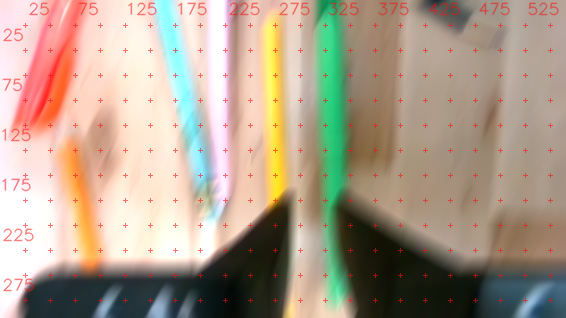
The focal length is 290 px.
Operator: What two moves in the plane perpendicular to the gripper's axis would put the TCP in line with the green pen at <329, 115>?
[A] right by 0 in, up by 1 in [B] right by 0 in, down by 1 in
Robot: [A] right by 0 in, up by 1 in
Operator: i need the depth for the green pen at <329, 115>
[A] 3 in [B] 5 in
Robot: [B] 5 in
